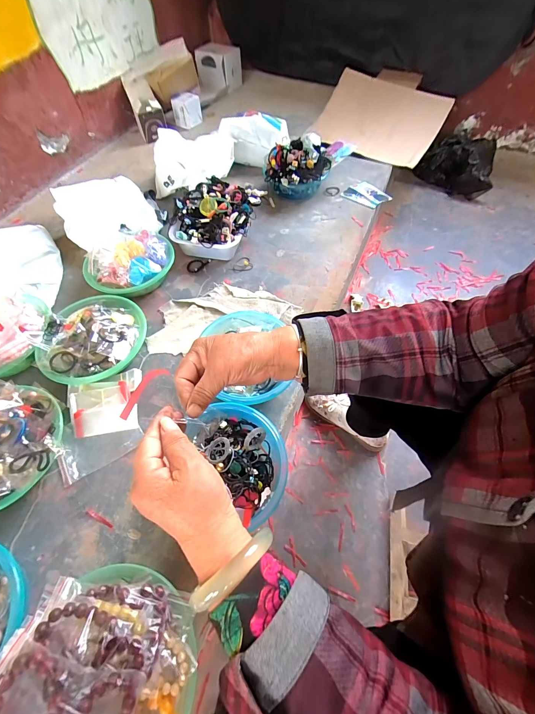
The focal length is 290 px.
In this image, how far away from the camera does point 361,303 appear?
3.328 ft

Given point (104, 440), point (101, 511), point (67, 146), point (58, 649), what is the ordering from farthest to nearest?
point (67, 146) > point (104, 440) > point (101, 511) > point (58, 649)

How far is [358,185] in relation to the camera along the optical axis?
1.068 m

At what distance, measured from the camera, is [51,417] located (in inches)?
21.72

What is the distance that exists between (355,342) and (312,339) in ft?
0.147

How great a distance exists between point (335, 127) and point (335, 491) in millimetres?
1546

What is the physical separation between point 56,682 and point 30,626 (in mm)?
106

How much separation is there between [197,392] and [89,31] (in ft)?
5.669

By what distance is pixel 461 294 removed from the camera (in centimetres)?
106.7

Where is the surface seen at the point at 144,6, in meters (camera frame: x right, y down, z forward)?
(-0.579, -1.649, 1.361)

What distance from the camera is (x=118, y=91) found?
132.9 centimetres

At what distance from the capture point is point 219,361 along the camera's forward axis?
284 mm

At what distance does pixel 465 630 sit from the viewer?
0.191 meters

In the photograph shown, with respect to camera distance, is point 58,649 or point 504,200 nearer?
point 58,649

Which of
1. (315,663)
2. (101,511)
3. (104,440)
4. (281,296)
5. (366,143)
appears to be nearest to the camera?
(315,663)

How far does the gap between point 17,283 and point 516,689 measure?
3.850 ft

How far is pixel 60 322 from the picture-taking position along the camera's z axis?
2.202 ft

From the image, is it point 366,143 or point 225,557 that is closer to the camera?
point 225,557

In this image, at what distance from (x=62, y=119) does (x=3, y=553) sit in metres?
1.490

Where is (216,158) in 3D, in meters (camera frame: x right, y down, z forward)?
(-0.182, -0.705, 1.033)

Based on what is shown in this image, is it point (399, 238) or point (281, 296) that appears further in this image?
point (399, 238)

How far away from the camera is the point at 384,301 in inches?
40.35

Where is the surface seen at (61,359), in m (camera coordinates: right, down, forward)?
(-0.455, 0.005, 0.623)
